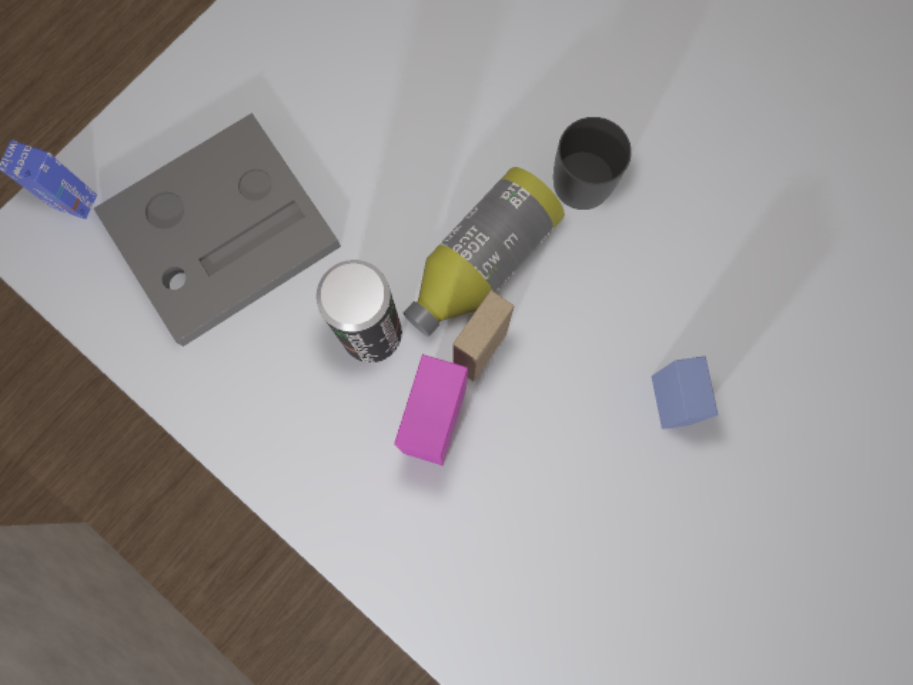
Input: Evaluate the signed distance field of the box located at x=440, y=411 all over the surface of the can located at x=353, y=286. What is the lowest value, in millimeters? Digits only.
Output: 35
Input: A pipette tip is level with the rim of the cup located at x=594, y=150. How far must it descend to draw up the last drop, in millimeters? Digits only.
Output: 59
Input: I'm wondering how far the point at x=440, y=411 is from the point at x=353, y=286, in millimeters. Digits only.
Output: 110
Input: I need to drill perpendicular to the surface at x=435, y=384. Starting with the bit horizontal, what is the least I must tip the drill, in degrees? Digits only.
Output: 90
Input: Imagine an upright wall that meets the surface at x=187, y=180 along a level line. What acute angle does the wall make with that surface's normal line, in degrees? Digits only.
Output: 0
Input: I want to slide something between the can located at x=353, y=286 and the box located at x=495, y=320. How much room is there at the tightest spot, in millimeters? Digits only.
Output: 51
